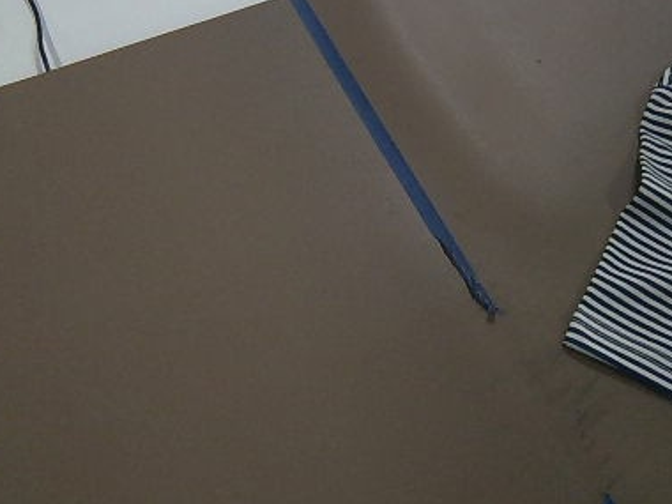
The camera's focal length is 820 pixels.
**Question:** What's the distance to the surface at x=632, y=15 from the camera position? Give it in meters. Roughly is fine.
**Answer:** 0.55 meters or so.

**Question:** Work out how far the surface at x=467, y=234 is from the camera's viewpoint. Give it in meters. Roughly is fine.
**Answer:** Close to 0.47 meters.

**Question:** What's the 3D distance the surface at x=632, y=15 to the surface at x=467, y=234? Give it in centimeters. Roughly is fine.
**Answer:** roughly 21 centimeters

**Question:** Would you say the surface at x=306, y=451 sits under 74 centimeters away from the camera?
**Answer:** yes

